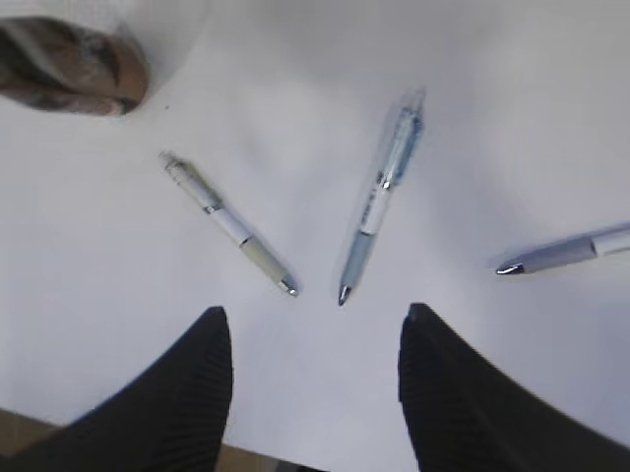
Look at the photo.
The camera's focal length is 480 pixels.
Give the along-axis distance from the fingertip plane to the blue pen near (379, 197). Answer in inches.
7.7 inches in the pointing direction.
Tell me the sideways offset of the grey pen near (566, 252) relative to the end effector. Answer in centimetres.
15.3 centimetres to the right.
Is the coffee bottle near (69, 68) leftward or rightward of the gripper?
It's left for the coffee bottle near (69, 68).
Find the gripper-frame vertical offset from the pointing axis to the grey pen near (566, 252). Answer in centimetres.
In the tool frame, the vertical correction needed to align with the grey pen near (566, 252) is 6.5 centimetres down.
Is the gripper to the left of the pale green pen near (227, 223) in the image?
no
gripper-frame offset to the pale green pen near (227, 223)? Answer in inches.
Go 2.3 inches to the left, 3.1 inches down and 8.8 inches forward.
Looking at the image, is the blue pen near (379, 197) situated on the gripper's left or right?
right
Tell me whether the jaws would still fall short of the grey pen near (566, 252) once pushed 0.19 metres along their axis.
no
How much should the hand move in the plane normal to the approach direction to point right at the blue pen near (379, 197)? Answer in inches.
The sideways and vertical offset from the gripper's axis to the blue pen near (379, 197) is 1.9 inches to the right and 1.8 inches down.
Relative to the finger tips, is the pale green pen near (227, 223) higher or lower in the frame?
In the frame, the pale green pen near (227, 223) appears higher than the finger tips.
